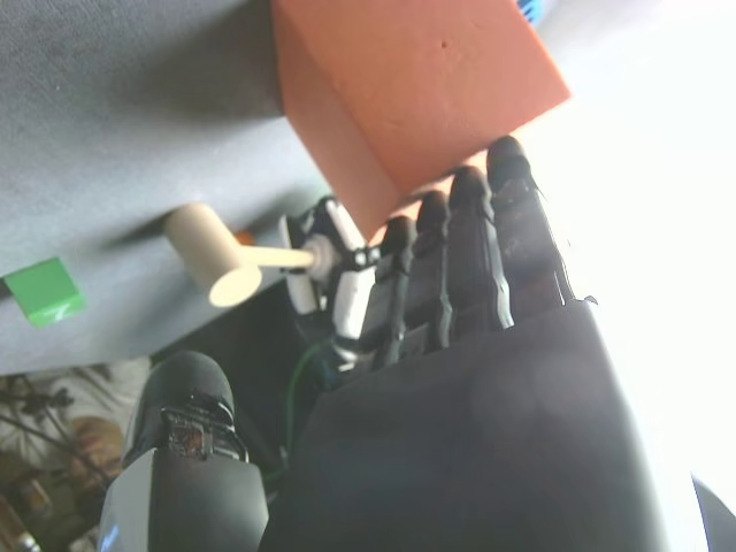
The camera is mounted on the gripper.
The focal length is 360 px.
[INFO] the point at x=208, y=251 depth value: 324 mm
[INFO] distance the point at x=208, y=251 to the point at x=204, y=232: 19 mm
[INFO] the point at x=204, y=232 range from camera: 329 mm
